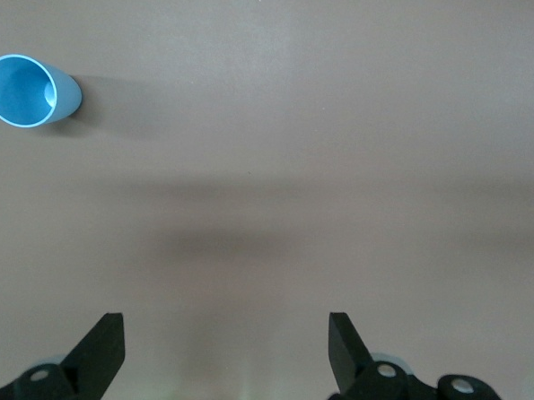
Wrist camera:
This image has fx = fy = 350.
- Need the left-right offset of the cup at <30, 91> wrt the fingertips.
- From here, 0.278 m left.
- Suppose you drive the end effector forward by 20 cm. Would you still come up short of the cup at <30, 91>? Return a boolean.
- true
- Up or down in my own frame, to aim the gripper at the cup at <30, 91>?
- Move the gripper up.
